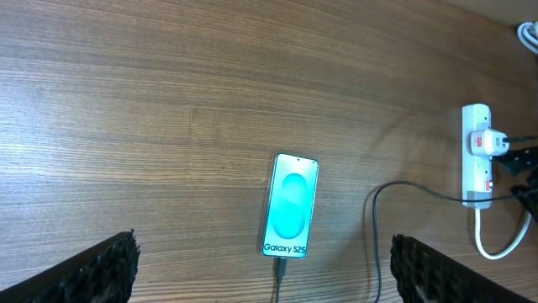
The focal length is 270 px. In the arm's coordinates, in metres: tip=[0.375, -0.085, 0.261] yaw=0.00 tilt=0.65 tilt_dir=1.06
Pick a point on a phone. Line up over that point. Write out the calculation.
Phone: pixel (290, 209)
Where the gripper would land: (193, 197)
Error right in the picture ≈ 0.136 m
Error up in the picture ≈ -0.018 m
Picture right, in the arm's axes = (cos(yaw), sin(yaw)) = (cos(0.00), sin(0.00)) = (1.000, 0.000)
Picture up, in the arm's axes = (-sin(yaw), cos(yaw)) = (0.000, 1.000)
Move = error right × picture right + error up × picture up = 0.136 × (1.000, 0.000) + (-0.018) × (0.000, 1.000) = (0.136, -0.018) m
Goal = tip + move = (0.375, -0.085) + (0.136, -0.018) = (0.511, -0.103) m
Distance to move = √(0.136² + (-0.018)²) = 0.137 m
Already lined up (within 0.02 m)? 0.137 ≥ 0.02, so no
